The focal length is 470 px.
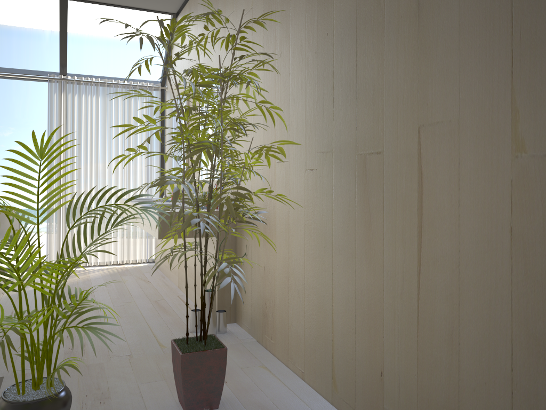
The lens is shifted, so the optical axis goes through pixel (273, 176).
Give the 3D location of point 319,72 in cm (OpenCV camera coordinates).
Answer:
(22, -49, 221)

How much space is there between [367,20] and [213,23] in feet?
2.00

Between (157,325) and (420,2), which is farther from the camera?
(157,325)

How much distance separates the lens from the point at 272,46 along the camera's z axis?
2708 mm

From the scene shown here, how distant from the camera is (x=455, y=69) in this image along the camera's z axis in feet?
4.71

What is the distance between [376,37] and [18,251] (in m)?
1.51

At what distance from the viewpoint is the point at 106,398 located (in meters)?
2.12

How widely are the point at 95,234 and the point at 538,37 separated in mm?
4938

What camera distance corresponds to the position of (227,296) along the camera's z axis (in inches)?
127

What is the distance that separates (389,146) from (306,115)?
2.24 feet

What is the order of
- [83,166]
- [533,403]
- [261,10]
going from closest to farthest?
[533,403] < [261,10] < [83,166]

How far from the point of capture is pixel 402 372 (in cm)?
165

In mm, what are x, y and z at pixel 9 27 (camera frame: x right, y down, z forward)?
(-7819, -4426, 14025)

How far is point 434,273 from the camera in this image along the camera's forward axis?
4.95 feet

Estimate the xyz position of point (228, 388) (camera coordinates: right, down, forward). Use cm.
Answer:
(-21, 100, 223)

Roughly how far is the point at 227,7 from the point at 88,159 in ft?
8.72

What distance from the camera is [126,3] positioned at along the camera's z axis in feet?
15.6

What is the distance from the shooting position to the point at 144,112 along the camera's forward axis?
5470 mm

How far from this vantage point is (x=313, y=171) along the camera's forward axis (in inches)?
88.6

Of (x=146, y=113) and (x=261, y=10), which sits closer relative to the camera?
(x=261, y=10)

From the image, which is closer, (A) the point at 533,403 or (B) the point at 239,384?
(A) the point at 533,403

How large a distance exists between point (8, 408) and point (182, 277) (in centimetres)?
252

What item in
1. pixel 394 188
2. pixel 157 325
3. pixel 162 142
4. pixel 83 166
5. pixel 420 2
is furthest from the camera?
pixel 162 142
